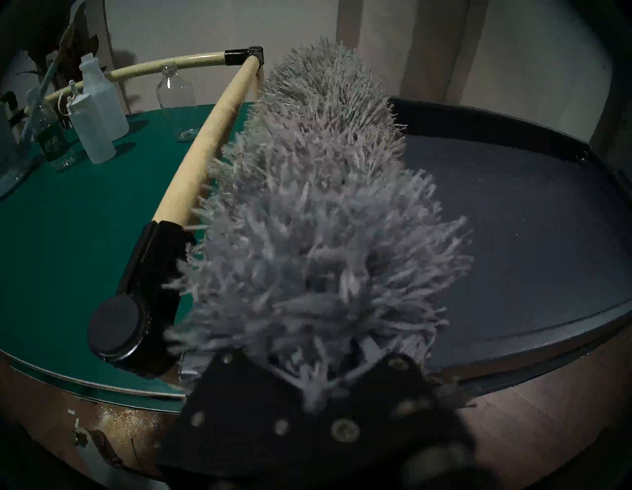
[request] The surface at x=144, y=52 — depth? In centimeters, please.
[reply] 111.7 centimeters
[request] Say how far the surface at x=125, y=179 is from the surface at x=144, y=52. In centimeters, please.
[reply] 143.8 centimeters
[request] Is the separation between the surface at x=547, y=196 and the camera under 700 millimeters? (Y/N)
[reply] Y
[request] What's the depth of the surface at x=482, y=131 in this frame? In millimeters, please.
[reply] 360 millimeters
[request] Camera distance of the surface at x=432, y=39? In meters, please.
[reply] 1.219 meters
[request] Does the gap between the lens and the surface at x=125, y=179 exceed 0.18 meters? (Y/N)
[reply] Y
